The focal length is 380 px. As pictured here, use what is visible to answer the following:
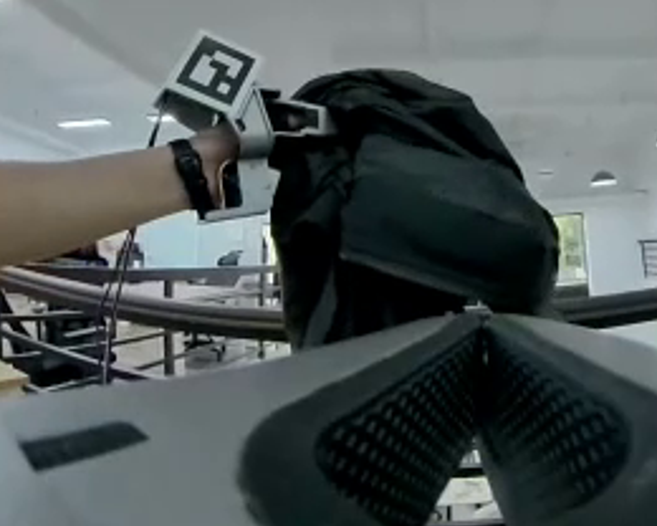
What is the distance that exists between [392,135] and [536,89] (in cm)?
533.3

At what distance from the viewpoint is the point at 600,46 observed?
3.140m

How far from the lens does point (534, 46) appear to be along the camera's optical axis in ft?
11.377

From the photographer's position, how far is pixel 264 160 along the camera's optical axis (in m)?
0.343

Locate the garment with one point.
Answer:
(403, 195)

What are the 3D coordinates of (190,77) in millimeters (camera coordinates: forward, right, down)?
(303, -121, -139)

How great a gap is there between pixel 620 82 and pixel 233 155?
5.646 metres

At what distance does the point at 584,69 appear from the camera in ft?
11.747

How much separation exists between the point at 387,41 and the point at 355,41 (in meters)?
0.389

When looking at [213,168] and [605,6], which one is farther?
[605,6]

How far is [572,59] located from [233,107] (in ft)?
15.656

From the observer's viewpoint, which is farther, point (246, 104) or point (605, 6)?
point (605, 6)

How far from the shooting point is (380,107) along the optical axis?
1.019ft

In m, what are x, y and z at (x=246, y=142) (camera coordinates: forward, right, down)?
(0.322, -0.071, -0.093)

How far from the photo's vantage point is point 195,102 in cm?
30.7

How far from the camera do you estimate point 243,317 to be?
1.049 metres

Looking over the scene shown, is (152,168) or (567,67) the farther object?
(567,67)

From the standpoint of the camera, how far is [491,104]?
5054 mm
